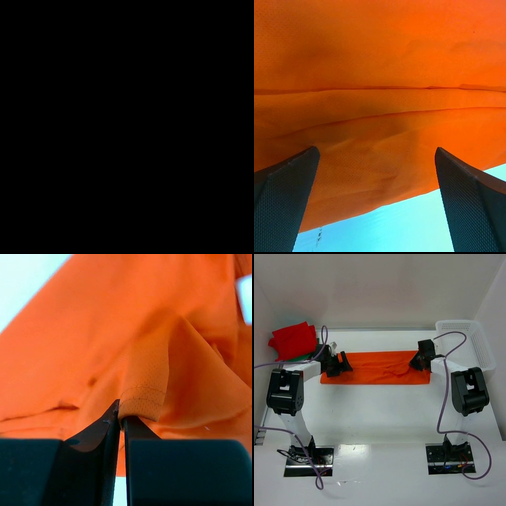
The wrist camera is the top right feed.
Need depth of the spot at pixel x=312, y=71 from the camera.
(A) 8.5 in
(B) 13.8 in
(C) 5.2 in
(C)

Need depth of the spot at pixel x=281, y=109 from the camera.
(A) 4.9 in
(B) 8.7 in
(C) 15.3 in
(A)

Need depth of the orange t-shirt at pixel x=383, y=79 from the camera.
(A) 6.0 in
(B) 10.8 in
(A)

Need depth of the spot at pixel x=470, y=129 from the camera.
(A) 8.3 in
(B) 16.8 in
(A)

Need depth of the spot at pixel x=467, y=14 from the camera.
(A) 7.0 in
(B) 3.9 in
(A)

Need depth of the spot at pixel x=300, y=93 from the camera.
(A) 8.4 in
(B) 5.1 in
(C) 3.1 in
(B)

